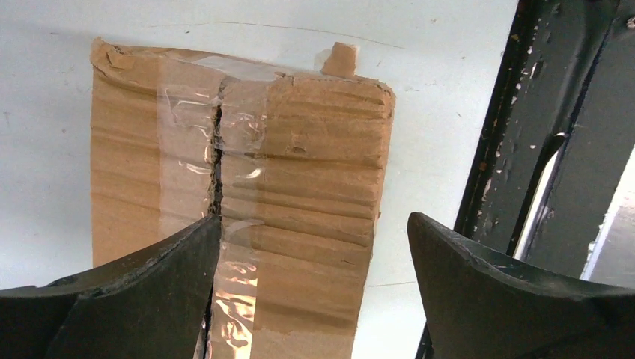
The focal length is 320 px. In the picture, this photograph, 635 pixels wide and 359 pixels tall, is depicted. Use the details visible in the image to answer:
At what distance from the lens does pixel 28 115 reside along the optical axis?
0.37 m

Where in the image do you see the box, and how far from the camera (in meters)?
[300, 172], 0.153 meters

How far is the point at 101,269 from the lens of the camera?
8.2 centimetres

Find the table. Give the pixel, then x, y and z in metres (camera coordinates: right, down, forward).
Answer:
(45,112), at (-0.319, -0.079, 0.370)

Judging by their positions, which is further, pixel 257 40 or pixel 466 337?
pixel 257 40

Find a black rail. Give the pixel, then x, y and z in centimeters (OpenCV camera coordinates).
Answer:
(524, 134), at (20.2, -4.5, 31.5)

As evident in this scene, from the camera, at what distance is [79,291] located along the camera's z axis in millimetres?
62

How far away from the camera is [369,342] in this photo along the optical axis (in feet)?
1.27

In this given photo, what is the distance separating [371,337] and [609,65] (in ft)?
1.21

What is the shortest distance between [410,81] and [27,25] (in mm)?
418

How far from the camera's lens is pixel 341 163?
0.494 feet

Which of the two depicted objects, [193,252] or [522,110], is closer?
[193,252]

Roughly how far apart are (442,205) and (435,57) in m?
0.15

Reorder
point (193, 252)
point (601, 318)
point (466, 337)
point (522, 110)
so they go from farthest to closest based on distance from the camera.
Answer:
point (522, 110) → point (193, 252) → point (466, 337) → point (601, 318)

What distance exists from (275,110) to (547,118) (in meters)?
0.29

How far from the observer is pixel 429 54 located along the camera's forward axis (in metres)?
0.31

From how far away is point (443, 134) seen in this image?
12.87 inches

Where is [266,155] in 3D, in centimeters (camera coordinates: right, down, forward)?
(-2.5, -1.2, 15.3)

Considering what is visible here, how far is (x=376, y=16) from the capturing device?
0.31 meters

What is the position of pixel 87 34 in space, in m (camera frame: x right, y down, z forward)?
(-0.251, -0.158, 0.345)
